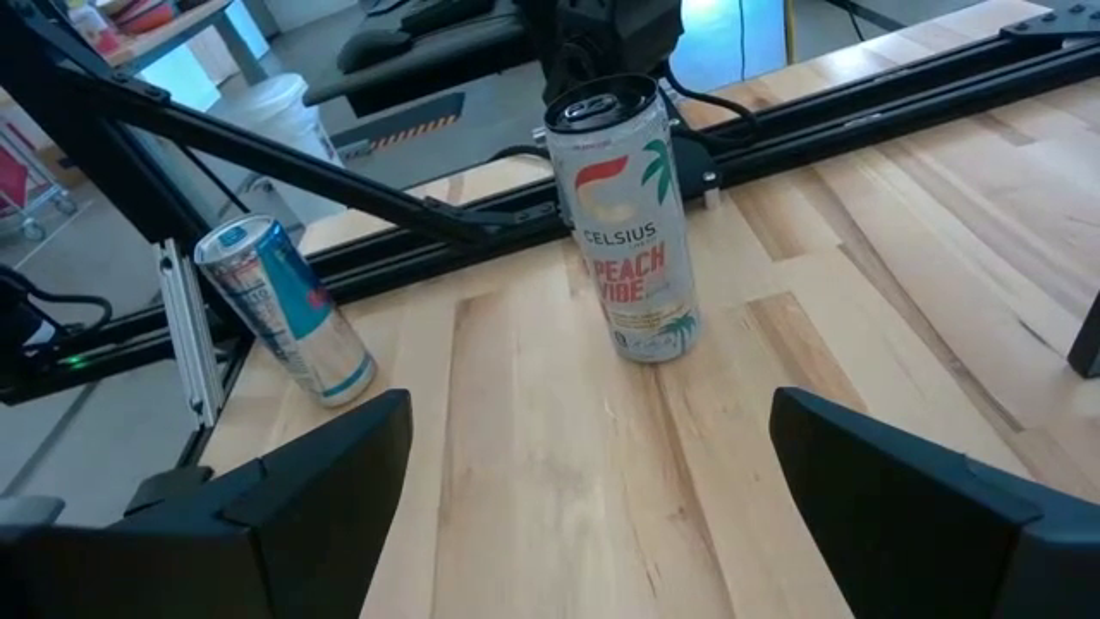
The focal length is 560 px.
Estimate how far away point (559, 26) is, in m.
0.366
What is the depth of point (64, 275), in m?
3.178
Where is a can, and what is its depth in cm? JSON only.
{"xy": [253, 265], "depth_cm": 32.4}
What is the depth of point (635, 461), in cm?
29.5
